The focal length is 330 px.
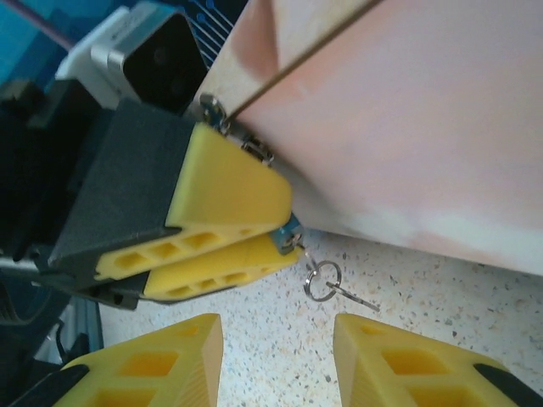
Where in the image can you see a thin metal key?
(360, 300)

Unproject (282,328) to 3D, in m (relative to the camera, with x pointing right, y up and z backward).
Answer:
(0.007, -0.084, -0.228)

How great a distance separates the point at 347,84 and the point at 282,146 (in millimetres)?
48

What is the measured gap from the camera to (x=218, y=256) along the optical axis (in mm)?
119

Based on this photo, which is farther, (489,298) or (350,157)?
(489,298)

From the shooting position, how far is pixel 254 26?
0.066 meters

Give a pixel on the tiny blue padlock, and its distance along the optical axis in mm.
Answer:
(289,231), 111 mm

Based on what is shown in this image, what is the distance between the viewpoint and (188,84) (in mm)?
169

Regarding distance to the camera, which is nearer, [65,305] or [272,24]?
[272,24]

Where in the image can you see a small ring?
[322, 281]

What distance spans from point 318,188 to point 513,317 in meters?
0.102

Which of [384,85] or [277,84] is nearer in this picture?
[384,85]

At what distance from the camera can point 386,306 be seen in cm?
18.1

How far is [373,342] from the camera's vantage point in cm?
7.2

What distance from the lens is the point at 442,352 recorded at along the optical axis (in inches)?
2.66

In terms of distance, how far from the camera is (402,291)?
0.179m

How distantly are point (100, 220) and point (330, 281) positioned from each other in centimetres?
15.7

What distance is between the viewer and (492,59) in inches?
1.62

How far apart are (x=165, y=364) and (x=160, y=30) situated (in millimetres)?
135

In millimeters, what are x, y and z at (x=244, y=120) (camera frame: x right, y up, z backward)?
(-9, 28, -109)
